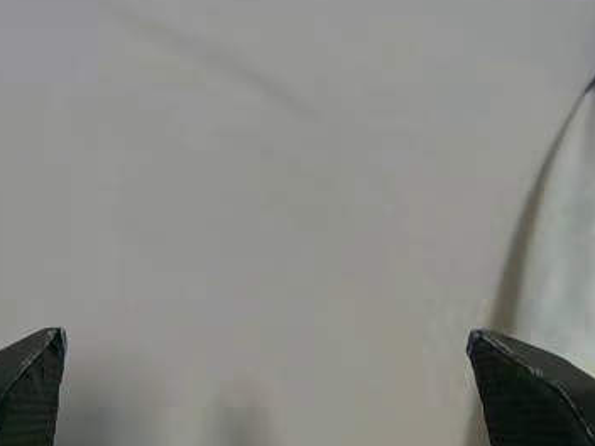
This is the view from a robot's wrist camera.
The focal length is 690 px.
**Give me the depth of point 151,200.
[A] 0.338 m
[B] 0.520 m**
A

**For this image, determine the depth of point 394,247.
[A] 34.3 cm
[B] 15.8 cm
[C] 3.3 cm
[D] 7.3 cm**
A

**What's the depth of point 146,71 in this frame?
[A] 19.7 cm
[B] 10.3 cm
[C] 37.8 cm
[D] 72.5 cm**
C

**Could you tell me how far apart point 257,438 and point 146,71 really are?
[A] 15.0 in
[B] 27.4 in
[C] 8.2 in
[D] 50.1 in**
C

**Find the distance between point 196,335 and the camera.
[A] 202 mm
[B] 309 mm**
B

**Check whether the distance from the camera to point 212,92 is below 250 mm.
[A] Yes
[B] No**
B

